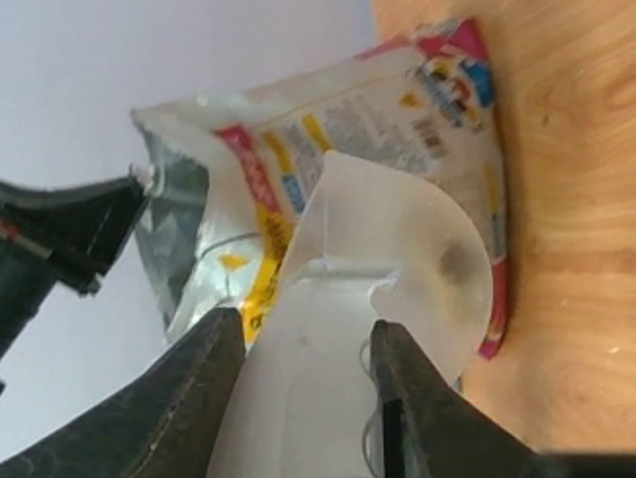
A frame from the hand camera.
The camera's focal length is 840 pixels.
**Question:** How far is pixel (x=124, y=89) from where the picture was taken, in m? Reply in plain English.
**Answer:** The depth of pixel (x=124, y=89) is 1.015 meters.

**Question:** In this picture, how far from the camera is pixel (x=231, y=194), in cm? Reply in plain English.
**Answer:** From the viewpoint of this photo, pixel (x=231, y=194) is 52.8 centimeters away.

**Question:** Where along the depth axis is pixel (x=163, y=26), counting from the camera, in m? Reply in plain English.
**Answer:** Looking through the camera, pixel (x=163, y=26) is about 1.024 meters away.

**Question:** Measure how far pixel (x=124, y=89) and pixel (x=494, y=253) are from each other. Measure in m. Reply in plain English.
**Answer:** Between pixel (x=124, y=89) and pixel (x=494, y=253), the distance is 0.567 meters.

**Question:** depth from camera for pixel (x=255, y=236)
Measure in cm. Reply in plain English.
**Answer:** From where the picture was taken, pixel (x=255, y=236) is about 52.3 centimeters away.

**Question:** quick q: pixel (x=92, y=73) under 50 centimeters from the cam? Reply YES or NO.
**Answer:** NO.

